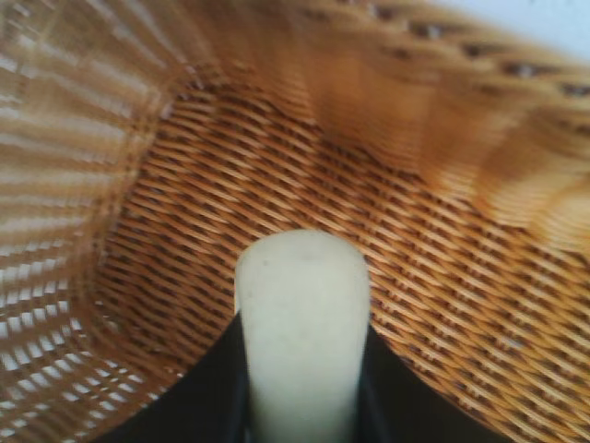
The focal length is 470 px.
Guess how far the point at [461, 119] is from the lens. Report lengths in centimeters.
roughly 13.5cm

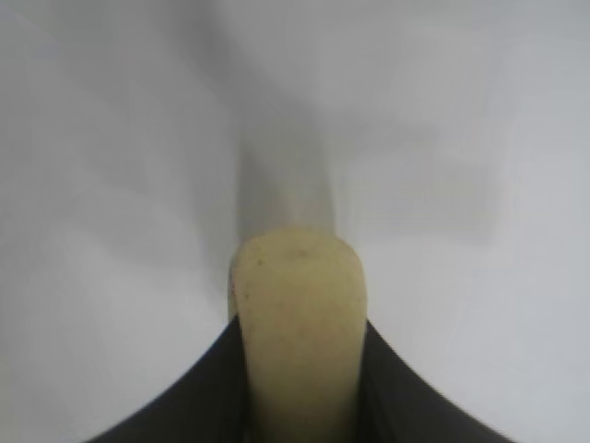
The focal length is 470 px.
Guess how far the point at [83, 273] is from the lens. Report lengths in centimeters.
roughly 16.0cm

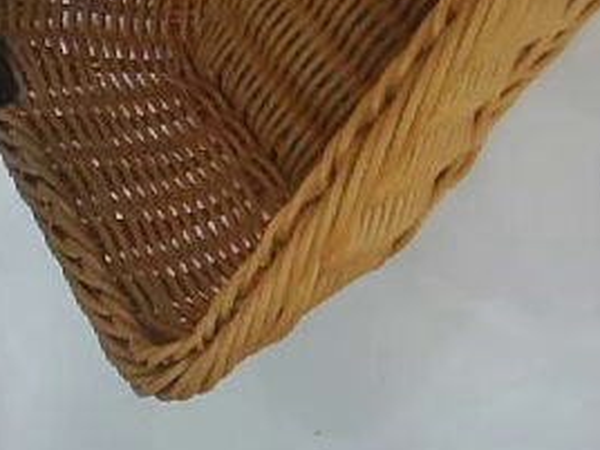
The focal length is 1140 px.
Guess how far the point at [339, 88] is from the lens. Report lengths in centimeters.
roughly 36.1cm

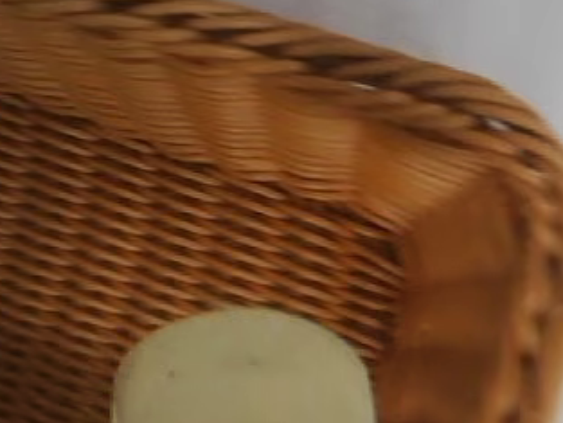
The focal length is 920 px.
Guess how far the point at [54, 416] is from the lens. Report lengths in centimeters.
roughly 29.6cm

